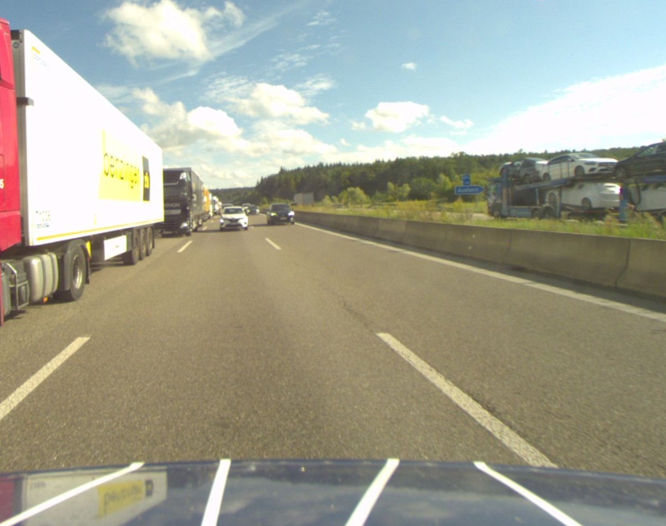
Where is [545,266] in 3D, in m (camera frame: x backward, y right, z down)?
(-11.66, 4.25, 0.01)

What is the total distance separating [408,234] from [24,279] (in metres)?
15.2

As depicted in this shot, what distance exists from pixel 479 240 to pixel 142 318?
9.93 m

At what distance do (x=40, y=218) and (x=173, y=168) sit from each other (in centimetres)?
2255

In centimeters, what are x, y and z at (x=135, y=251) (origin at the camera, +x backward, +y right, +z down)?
(-1315, -556, -30)

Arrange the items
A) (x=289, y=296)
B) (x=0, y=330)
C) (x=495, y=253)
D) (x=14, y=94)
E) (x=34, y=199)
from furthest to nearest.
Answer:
(x=495, y=253) > (x=289, y=296) > (x=34, y=199) > (x=14, y=94) > (x=0, y=330)

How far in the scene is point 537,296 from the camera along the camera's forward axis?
954 cm

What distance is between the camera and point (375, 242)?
2073cm

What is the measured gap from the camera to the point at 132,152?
482 inches

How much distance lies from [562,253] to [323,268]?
5.17m

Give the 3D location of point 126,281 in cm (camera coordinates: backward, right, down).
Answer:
(-1098, -485, 47)

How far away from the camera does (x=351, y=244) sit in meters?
20.2

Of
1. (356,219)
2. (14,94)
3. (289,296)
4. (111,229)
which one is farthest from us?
(356,219)

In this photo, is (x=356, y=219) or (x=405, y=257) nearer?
(x=405, y=257)

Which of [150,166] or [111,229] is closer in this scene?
[111,229]

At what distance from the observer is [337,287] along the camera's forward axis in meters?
10.4

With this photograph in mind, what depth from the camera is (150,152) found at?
15345mm

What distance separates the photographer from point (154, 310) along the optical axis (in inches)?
310

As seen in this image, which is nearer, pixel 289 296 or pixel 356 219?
pixel 289 296

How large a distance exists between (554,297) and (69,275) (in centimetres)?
810

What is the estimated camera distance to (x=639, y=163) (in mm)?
26174

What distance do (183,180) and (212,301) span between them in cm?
1886

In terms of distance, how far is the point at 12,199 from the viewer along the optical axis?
17.4 ft
